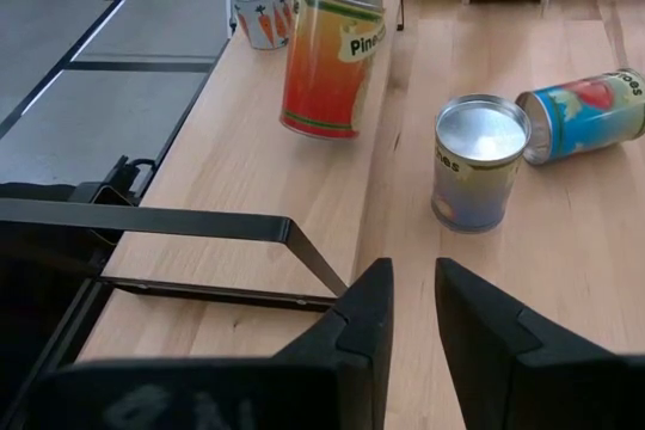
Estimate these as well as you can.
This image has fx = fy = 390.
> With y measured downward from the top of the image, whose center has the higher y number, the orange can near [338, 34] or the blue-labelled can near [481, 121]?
the blue-labelled can
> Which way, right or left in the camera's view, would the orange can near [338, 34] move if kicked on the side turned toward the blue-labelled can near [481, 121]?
left
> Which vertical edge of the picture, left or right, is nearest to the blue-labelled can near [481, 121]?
right
